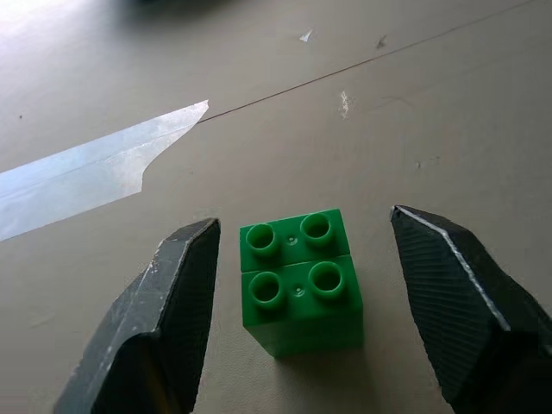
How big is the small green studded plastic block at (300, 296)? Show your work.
True size: about 4.5 cm
Edge pixels: (290, 218), (307, 350)
Apparent size = sqrt((307 - 290)^2 + (350 - 218)^2) = 133 px
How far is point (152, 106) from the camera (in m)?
0.238
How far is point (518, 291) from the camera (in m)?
0.061
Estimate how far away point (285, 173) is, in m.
0.170
